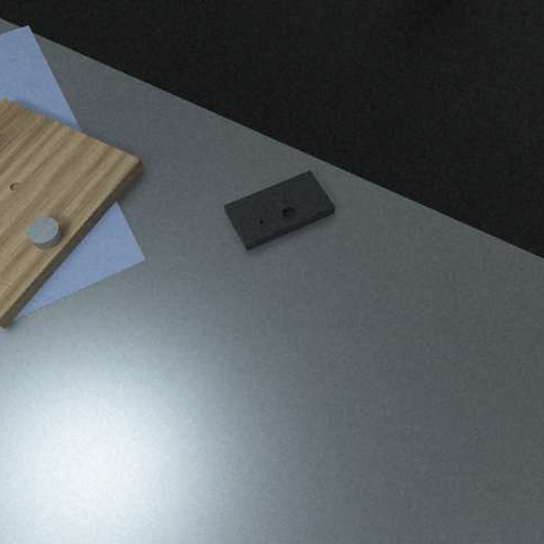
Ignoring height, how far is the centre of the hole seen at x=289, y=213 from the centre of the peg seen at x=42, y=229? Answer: 0.241 m.
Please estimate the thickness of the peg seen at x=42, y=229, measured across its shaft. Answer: 0.030 m.
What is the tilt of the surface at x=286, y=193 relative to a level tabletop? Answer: 0 degrees.
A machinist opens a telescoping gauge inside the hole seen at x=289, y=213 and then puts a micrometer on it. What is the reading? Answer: 0.014 m.
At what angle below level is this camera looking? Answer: 61 degrees.
